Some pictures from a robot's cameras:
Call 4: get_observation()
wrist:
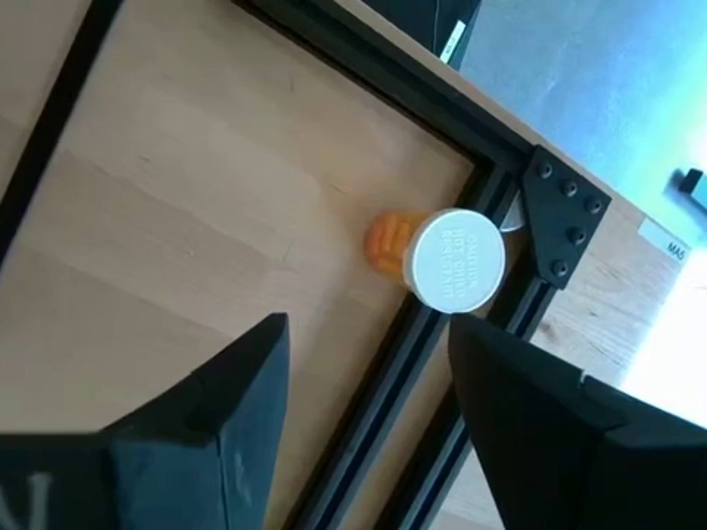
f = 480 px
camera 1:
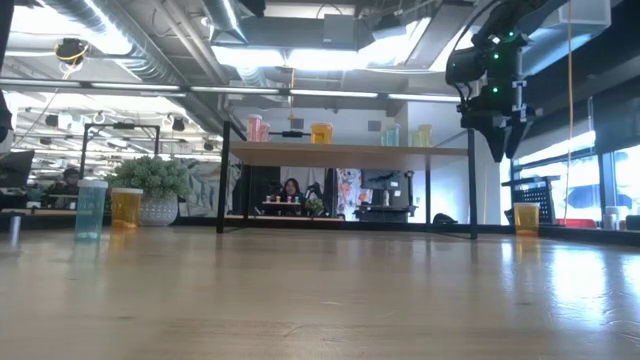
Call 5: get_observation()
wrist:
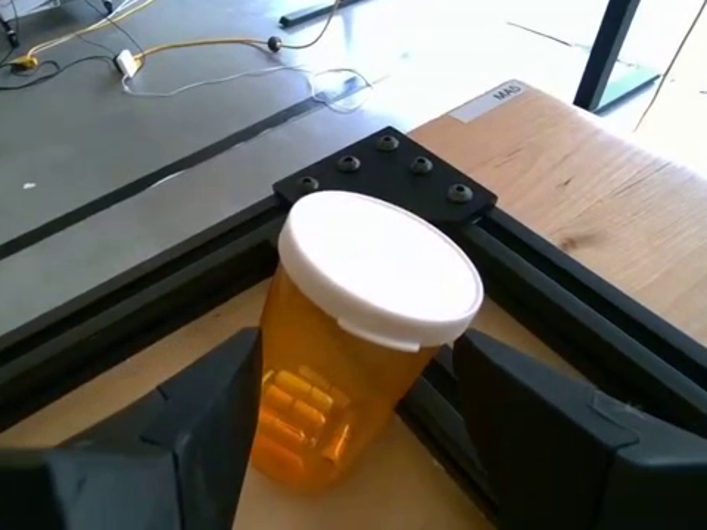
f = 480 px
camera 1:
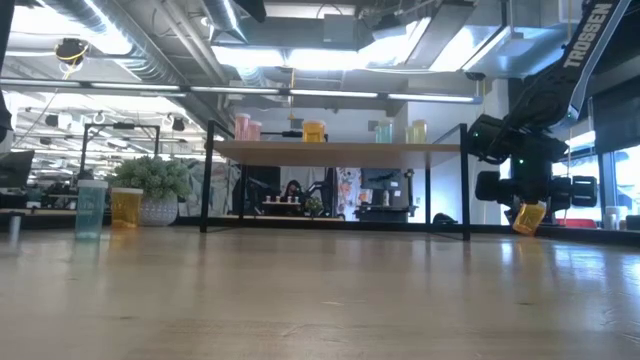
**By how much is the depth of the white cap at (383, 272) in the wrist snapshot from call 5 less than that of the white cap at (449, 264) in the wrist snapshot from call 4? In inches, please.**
4.0

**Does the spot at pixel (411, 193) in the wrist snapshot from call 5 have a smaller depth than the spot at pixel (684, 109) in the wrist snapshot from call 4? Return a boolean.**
True

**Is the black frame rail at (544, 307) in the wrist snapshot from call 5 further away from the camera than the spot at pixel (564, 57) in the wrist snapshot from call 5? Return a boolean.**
False

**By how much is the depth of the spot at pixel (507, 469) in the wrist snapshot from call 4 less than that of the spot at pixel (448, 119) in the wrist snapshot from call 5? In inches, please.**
6.6

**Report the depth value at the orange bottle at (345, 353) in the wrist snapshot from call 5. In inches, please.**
4.0

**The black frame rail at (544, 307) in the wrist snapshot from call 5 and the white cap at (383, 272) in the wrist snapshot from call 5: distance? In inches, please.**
3.1

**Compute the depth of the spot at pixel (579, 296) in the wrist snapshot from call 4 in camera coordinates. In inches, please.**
12.5

